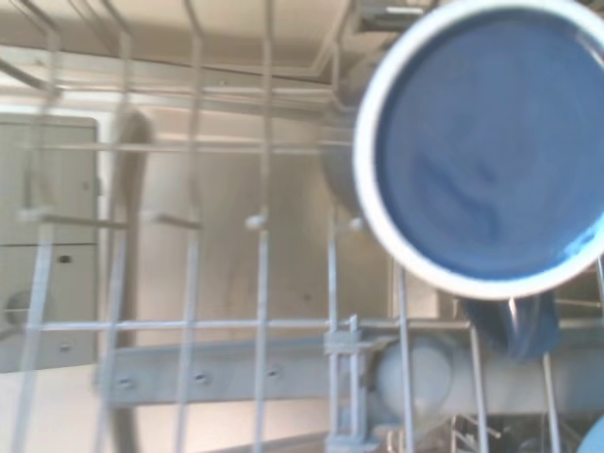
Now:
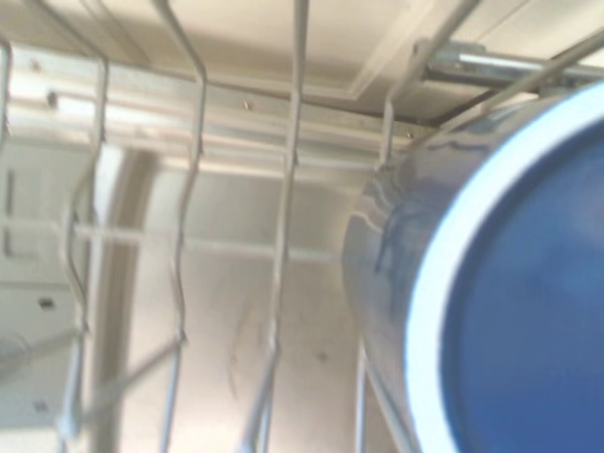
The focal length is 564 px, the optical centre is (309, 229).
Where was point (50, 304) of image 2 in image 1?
[68, 260]
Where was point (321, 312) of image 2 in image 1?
[303, 260]
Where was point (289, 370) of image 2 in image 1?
[279, 312]
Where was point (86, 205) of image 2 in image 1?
[92, 176]
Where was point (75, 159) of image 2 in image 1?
[79, 135]
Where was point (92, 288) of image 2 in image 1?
[102, 246]
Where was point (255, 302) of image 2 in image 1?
[244, 254]
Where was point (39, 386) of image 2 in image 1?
[64, 331]
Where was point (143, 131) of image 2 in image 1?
[135, 108]
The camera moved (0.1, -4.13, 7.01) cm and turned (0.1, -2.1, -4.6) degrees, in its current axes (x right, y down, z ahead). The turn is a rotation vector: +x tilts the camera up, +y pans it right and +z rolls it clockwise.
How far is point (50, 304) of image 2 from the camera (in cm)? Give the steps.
In image 1: (68, 260)
Lens distortion: small
Without the rotation = (68, 260) rotated by (-0.1, 2.1, 4.6) degrees = (90, 242)
Disparity in y = 242 − 304 = -62 px
Pixels from centre = 242 − 229 = 13 px
Depth = (focal length × move down − pixels from centre × move ahead) / disparity = (564 × (-4.13) − 13 × 7.01) / (-62) = (-2329.32 − 91.13) / (-62) = -2420.45 / (-62) = 39.0 cm
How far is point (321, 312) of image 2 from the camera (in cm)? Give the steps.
In image 1: (303, 260)
Lens distortion: small
Without the rotation = (303, 260) rotated by (-0.1, 2.1, 4.6) degrees = (321, 261)
Disparity in y = 261 − 312 = -51 px
Pixels from centre = 261 − 229 = 32 px
Depth = (focal length × move down − pixels from centre × move ahead) / disparity = (564 × (-4.13) − 32 × 7.01) / (-51) = (-2329.32 − 224.32) / (-51) = -2553.64 / (-51) = 50.1 cm
